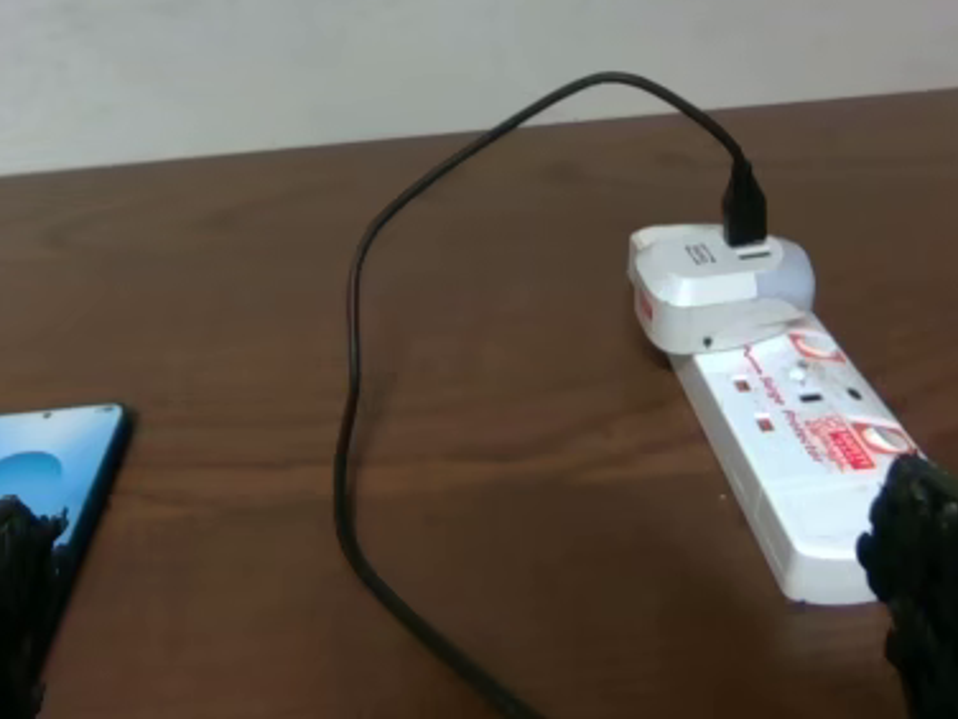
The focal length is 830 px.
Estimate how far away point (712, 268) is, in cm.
33.4
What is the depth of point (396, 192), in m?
0.54
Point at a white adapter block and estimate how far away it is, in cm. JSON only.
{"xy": [808, 439], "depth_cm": 29.5}
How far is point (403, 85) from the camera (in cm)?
58.8
